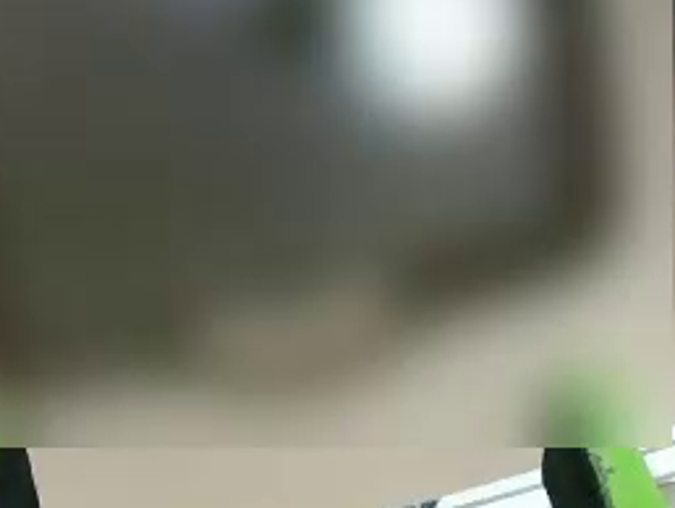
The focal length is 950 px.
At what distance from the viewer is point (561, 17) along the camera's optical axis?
0.381 meters

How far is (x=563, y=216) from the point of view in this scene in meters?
0.411

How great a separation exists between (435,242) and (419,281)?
0.72 inches

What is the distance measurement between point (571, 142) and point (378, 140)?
8.6 centimetres

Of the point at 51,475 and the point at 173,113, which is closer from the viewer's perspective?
the point at 173,113

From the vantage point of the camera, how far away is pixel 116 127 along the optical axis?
0.364 metres

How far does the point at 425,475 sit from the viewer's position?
17.54 inches

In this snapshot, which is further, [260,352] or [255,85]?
[260,352]

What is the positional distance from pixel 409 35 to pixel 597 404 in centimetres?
20.4

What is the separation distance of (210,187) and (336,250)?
0.194ft

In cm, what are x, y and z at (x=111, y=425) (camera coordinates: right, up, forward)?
(-9.8, -7.7, 40.8)

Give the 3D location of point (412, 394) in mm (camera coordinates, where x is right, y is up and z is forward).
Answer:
(34, -64, 428)

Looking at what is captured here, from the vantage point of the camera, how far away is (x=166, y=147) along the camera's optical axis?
1.216ft

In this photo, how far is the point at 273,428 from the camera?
1.383ft

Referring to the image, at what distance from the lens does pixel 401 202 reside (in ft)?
1.296

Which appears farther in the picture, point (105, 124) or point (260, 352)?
point (260, 352)

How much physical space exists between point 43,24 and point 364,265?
16.5 centimetres

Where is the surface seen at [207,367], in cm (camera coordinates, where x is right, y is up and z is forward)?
(-5.5, -5.0, 40.5)

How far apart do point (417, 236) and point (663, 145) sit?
0.121 meters

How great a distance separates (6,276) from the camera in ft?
1.236

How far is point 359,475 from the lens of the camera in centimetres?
43.8
